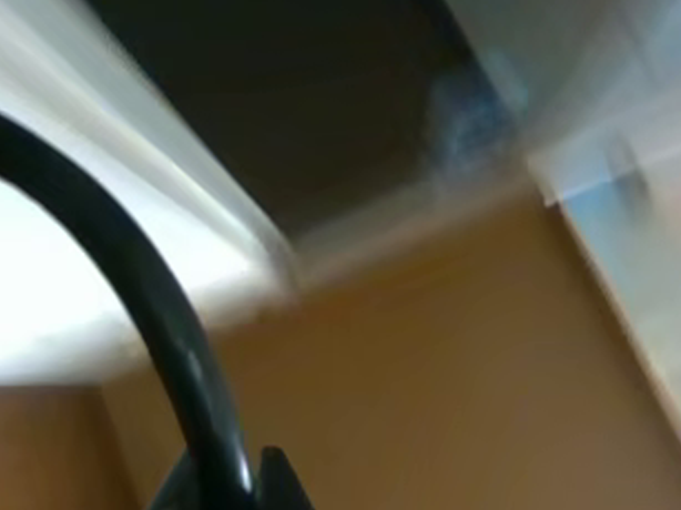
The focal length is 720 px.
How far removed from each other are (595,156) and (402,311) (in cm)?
35.9

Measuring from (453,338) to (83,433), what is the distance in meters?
0.569

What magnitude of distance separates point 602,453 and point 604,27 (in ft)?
2.046

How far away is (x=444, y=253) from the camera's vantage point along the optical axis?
114.1cm

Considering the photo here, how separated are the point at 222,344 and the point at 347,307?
0.689ft

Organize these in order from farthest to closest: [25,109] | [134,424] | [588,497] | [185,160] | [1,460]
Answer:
[134,424] → [588,497] → [1,460] → [185,160] → [25,109]

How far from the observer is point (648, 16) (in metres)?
1.061

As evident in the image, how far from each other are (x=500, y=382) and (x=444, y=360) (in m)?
0.084

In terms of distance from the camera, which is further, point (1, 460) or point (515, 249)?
point (515, 249)

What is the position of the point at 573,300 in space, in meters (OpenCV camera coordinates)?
(0.334, 0.065, 1.103)

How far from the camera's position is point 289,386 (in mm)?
1145

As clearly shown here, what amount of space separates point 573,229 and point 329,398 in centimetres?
44.8

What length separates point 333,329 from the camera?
45.22 inches

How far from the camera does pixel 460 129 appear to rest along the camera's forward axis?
116.8 cm

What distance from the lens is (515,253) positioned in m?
1.126

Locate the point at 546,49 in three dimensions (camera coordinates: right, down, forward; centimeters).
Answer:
(31.4, -31.8, 114.8)

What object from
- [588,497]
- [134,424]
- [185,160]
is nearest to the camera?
[185,160]

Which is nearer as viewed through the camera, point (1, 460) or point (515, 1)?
point (1, 460)

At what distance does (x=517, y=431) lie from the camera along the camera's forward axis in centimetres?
109.1

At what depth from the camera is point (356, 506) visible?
3.640 feet

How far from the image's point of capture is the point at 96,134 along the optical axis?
374 millimetres

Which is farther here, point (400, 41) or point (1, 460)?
point (400, 41)

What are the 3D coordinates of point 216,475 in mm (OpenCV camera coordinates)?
(-13, 24, 77)
